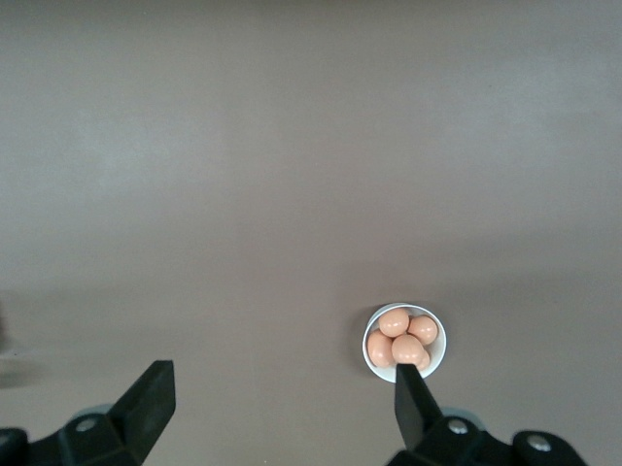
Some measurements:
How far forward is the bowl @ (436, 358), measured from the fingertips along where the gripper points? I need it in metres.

Around 0.354 m forward.

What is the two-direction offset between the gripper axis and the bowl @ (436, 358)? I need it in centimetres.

Shift 19.1 cm to the right and 16.0 cm down.

